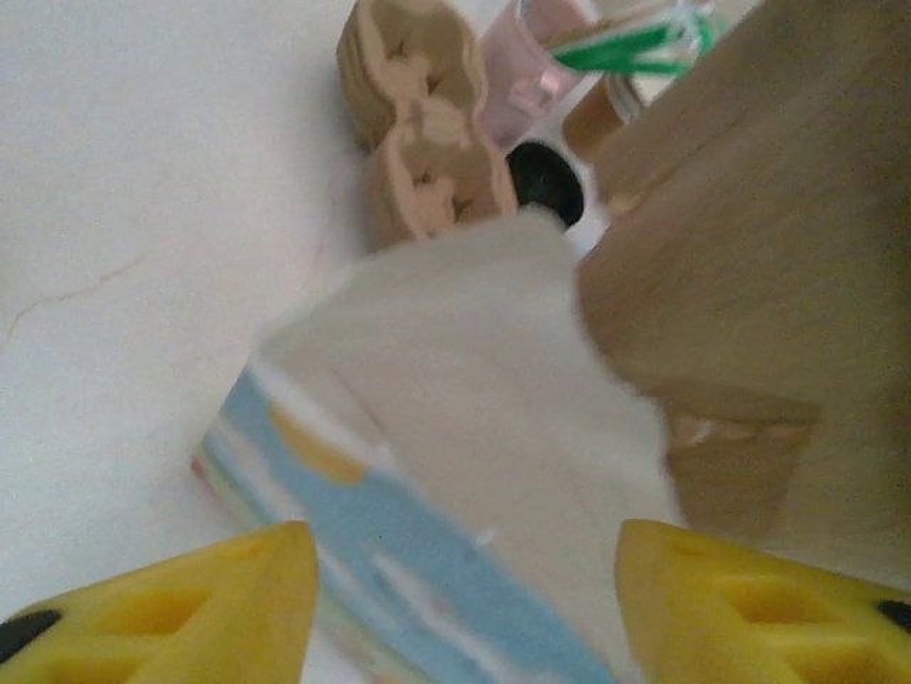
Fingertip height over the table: 29.4 cm
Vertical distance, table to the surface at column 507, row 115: 4.9 cm
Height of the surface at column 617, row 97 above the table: 9.5 cm
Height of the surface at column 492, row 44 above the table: 8.0 cm
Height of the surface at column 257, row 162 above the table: 0.0 cm
